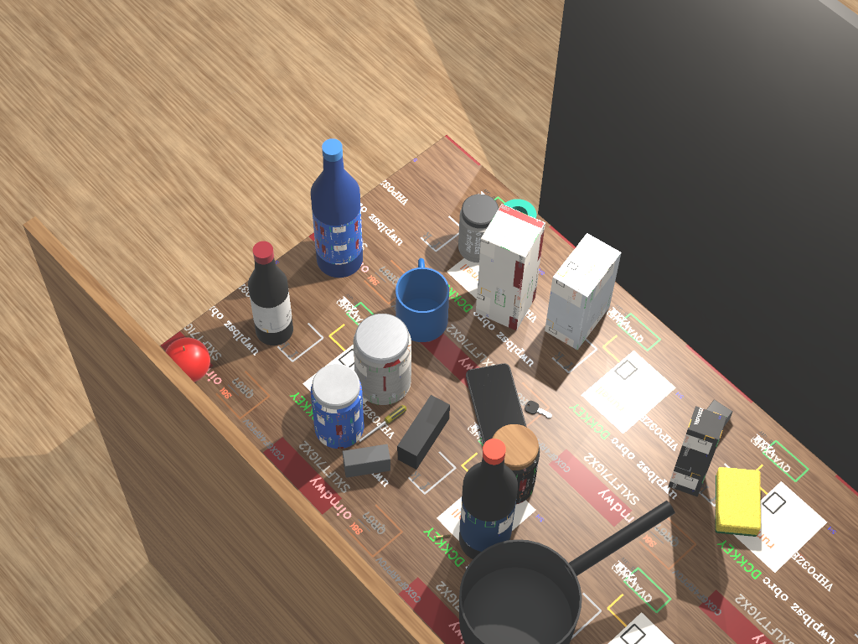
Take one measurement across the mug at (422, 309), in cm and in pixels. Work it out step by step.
Real span: about 13.1 cm
Edge pixels: (422, 258), (422, 341)
Span in the image = 341 - 258 = 83 px
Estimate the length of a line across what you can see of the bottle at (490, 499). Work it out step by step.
Real span: about 7.3 cm
Edge pixels: (461, 497), (515, 501)
Span in the image = sqrt((515 - 461)^2 + (501 - 497)^2) = 54 px
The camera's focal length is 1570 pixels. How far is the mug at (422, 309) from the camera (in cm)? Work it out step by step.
Distance from the camera = focal length * real span / span in the image = 1570 * 13.1 / 83 = 247.8 cm
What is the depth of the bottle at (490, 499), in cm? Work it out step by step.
Distance from the camera = focal length * real span / span in the image = 1570 * 7.3 / 54 = 212.2 cm
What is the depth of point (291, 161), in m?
3.521
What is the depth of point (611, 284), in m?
2.444
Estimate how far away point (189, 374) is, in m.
2.400
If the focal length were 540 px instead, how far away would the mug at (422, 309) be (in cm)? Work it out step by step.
Distance from the camera = focal length * real span / span in the image = 540 * 13.1 / 83 = 85.2 cm
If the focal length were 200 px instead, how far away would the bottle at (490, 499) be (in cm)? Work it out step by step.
Distance from the camera = focal length * real span / span in the image = 200 * 7.3 / 54 = 27.0 cm
